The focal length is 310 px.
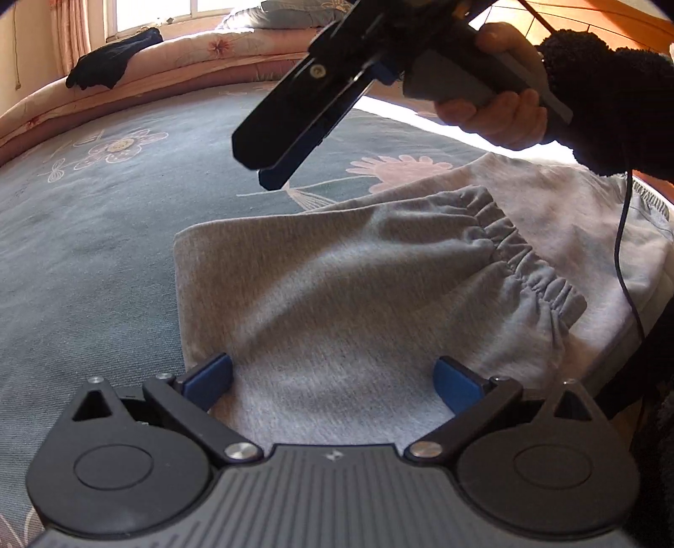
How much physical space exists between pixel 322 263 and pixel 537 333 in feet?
0.424

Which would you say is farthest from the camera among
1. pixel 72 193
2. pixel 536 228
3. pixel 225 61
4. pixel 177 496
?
pixel 225 61

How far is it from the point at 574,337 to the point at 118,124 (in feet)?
2.838

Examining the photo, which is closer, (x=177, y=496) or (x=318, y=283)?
(x=177, y=496)

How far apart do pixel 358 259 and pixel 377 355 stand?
59mm

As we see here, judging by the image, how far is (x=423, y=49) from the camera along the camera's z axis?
127mm

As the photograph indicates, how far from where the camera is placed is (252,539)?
0.121 feet

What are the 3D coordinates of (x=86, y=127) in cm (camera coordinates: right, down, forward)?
(-67.5, -42.7, 57.5)

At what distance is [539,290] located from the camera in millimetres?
159

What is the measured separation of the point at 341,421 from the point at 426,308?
79 millimetres

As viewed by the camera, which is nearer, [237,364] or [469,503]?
[469,503]

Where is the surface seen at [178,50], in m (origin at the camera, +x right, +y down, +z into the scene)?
(-0.462, -0.698, 0.656)

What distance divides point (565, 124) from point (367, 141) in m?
0.294

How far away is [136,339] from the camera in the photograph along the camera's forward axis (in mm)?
156

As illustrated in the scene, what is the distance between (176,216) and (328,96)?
20.4 centimetres

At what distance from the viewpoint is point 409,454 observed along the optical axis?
0.197 feet

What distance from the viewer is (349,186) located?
28.9 centimetres

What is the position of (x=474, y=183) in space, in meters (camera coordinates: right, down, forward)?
(0.153, -0.110, 0.304)

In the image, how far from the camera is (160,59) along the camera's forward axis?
0.646 meters

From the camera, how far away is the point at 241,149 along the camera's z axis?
0.309ft

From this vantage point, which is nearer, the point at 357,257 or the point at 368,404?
the point at 368,404

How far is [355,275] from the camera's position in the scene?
0.177 m

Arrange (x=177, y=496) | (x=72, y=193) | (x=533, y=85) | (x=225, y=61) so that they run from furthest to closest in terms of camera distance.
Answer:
1. (x=225, y=61)
2. (x=72, y=193)
3. (x=533, y=85)
4. (x=177, y=496)
